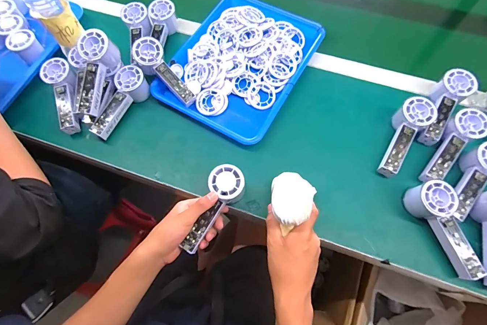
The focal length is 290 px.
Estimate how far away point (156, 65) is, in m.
0.553
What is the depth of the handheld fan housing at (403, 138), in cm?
53.0
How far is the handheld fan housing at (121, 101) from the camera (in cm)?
56.8
